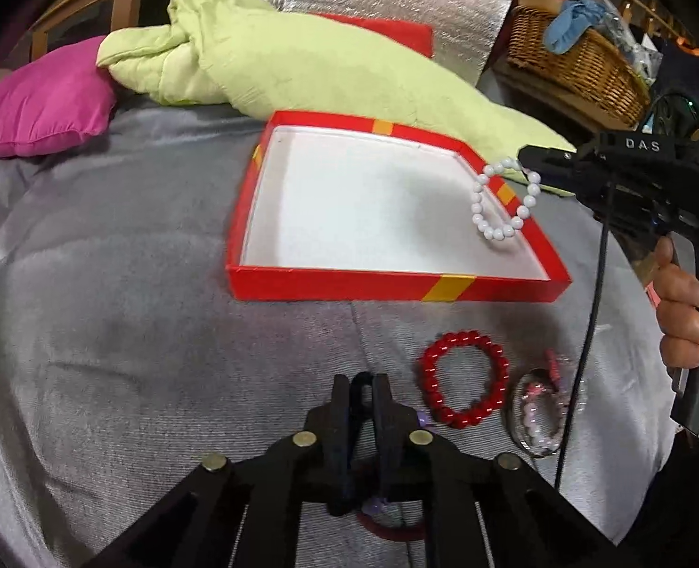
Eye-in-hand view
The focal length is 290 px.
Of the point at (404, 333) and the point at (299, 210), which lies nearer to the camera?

the point at (404, 333)

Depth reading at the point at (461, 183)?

31.7 centimetres

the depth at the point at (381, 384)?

11.2 centimetres

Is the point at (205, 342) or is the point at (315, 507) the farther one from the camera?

the point at (205, 342)

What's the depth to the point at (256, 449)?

11.2 centimetres

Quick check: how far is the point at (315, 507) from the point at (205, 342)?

10.2 centimetres

